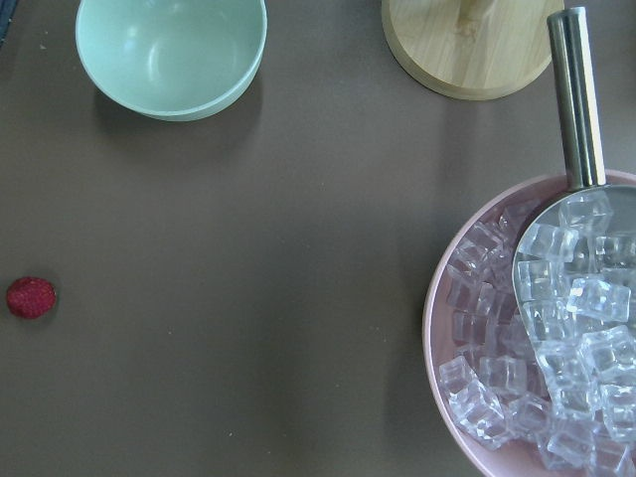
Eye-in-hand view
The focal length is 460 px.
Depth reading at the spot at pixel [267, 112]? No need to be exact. 375 mm
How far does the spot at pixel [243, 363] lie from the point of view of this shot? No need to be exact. 350 mm
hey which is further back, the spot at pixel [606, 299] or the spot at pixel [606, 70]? the spot at pixel [606, 70]
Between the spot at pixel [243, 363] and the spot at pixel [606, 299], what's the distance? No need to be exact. 248 mm
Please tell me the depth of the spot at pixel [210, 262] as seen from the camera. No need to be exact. 359 mm
